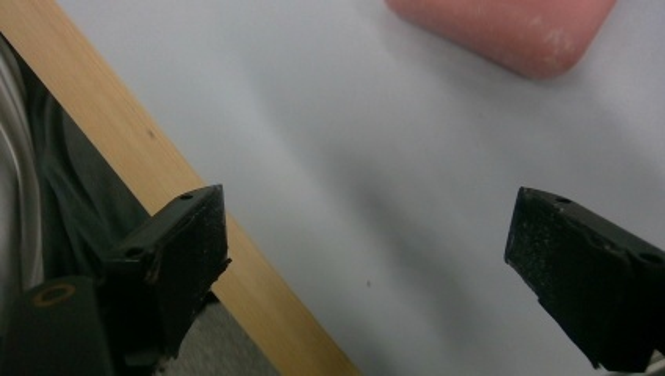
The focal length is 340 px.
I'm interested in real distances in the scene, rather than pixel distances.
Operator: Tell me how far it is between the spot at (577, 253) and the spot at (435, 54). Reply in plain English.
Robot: From the spot at (577, 253) to the spot at (435, 54) it is 10.9 centimeters.
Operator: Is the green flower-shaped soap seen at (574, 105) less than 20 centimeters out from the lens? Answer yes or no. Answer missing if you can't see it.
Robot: missing
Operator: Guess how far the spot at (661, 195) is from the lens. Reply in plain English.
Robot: Judging by eye, the spot at (661, 195) is 15.1 centimeters from the camera.
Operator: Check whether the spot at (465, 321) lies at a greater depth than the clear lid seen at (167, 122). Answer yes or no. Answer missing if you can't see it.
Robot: missing
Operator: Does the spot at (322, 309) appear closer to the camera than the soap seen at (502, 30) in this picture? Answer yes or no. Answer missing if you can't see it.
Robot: no
